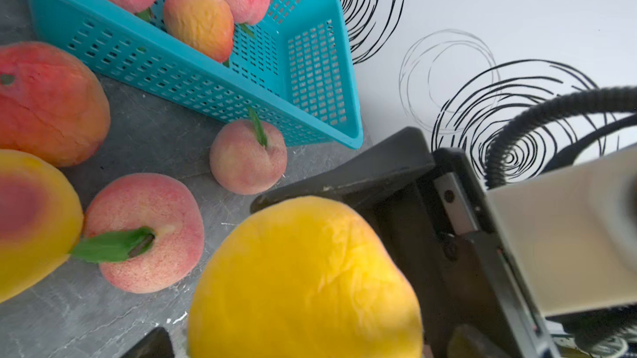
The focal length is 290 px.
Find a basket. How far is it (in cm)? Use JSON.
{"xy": [183, 80], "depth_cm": 25.0}
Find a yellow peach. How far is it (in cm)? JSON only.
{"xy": [302, 316], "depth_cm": 7.5}
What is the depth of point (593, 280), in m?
0.097
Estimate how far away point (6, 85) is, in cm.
16.0
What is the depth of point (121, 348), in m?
0.216
